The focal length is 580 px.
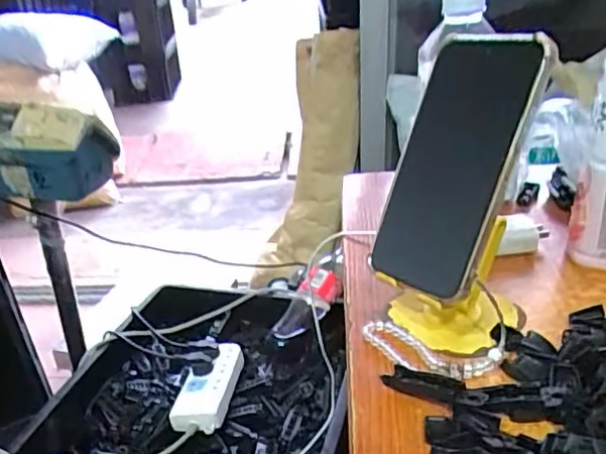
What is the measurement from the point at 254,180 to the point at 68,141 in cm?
172.4

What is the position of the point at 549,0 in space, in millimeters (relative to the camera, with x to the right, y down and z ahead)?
(882, -815, 2358)

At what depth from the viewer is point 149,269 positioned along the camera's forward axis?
5.724ft

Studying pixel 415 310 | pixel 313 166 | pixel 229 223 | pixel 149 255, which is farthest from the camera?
pixel 229 223

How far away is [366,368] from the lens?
15.88 inches

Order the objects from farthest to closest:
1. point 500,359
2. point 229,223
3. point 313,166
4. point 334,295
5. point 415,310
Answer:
point 229,223 → point 313,166 → point 334,295 → point 415,310 → point 500,359

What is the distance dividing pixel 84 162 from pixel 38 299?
3.209ft

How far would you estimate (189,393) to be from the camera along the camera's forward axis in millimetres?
836

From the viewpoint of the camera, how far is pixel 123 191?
8.084 ft

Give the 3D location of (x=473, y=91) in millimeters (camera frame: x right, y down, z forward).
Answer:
(111, -88, 416)

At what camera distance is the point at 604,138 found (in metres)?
0.480

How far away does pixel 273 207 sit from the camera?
2.233 metres

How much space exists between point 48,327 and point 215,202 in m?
0.904

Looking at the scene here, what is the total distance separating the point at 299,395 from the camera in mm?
854

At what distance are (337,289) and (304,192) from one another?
0.524 meters

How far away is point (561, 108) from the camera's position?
563 mm

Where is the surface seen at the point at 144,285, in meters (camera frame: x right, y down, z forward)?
(-0.490, 0.178, 1.748)

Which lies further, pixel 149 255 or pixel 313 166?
pixel 149 255

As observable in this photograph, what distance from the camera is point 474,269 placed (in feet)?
1.261

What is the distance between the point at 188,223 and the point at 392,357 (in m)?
1.765

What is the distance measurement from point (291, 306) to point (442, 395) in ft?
2.148

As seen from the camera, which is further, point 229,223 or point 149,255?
point 229,223
